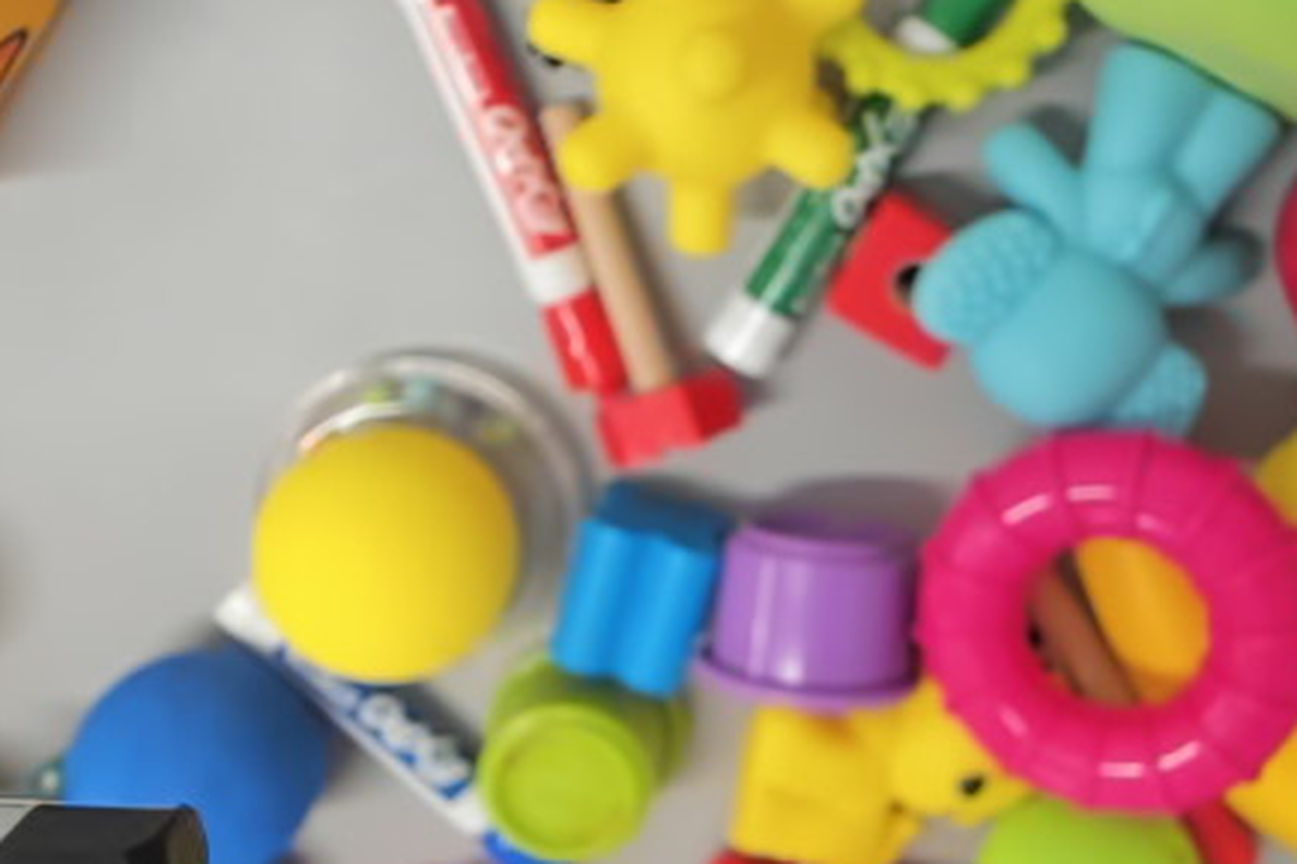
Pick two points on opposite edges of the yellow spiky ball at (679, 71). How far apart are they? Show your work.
True size ≈ 7.8 cm
Opposite edges: (529, 11), (854, 141)
Size in pixels = √((854 − 529)² + (141 − 11)²) = 350 px
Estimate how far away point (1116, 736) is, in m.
0.361
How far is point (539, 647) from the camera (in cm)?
42.0
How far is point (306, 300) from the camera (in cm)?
39.5
